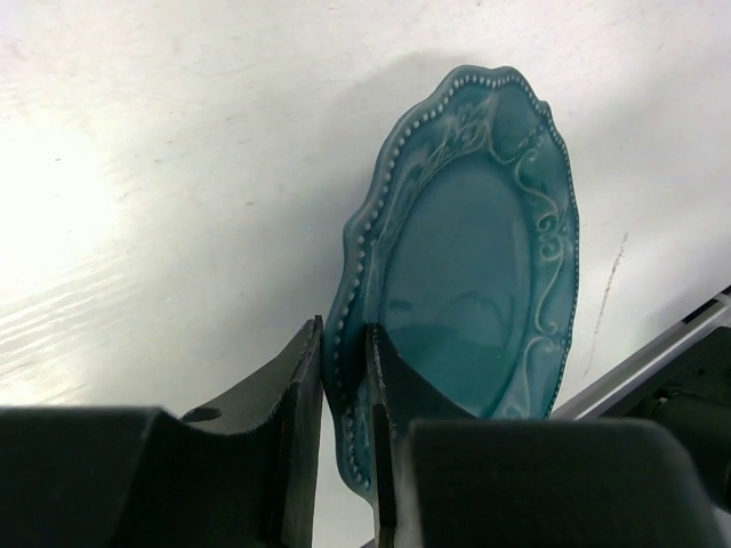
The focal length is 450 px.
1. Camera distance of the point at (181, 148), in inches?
7.5 in
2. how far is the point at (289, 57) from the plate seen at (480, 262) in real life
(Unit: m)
0.131 m
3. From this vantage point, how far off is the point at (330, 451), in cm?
23.2 cm
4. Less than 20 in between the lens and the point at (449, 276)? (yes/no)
Yes
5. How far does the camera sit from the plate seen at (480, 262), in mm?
218 mm
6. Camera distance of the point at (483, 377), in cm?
22.9 cm
